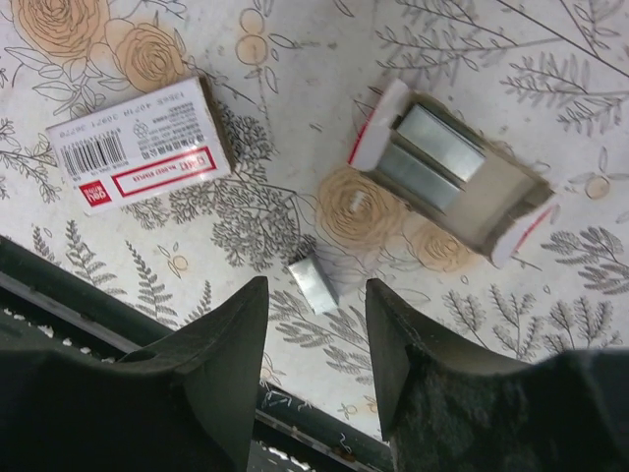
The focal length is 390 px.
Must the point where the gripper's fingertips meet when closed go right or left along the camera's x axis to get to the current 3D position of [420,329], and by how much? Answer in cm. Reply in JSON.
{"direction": "right", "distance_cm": 2.5}

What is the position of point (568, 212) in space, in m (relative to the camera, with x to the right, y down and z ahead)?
(0.106, -0.012, 0.162)

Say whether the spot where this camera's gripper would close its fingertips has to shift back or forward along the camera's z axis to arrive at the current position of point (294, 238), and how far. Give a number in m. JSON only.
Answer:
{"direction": "forward", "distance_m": 0.028}

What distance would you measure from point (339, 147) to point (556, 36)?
0.294 feet

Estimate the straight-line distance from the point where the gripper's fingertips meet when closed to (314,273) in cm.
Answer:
2.5

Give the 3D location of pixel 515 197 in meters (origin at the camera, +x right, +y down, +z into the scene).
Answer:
(0.082, -0.018, 0.160)

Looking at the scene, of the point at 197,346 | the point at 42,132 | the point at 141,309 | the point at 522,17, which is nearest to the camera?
the point at 197,346

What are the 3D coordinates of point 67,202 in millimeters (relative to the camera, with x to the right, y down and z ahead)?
(-120, -18, 182)

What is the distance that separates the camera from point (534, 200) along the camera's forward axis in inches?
6.10

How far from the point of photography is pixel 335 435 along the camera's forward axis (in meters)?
0.220

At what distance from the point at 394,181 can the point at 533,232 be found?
0.220 ft

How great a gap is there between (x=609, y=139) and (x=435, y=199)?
0.072m

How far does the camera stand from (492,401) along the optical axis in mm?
46

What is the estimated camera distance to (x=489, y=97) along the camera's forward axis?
0.149 m

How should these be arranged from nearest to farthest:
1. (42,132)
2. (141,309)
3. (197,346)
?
(197,346) → (42,132) → (141,309)

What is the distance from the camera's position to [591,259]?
168 mm

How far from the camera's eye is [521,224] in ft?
0.521

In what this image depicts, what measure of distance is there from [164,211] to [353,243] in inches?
3.50

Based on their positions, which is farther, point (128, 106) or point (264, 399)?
point (264, 399)

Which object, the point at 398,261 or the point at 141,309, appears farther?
the point at 141,309

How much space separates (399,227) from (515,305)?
0.067 m

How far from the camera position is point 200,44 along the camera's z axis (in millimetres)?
152

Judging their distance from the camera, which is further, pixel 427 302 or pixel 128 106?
pixel 427 302

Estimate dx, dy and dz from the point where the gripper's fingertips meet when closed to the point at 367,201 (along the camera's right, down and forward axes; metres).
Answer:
(0.022, -0.036, 0.019)

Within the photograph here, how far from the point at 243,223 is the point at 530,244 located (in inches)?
5.05

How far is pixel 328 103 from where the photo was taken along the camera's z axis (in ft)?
0.510

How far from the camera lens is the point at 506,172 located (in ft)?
0.515
